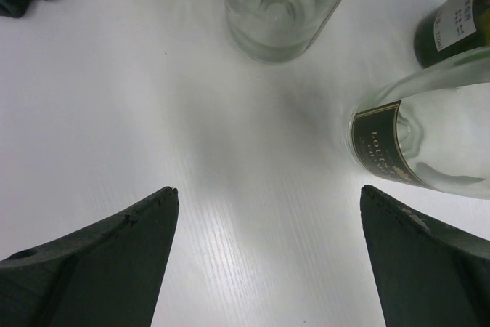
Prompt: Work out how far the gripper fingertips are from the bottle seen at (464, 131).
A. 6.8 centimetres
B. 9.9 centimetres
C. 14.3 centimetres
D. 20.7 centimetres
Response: B

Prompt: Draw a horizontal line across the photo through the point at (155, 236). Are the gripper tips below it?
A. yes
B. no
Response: B

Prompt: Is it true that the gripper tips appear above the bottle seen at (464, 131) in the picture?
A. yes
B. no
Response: B

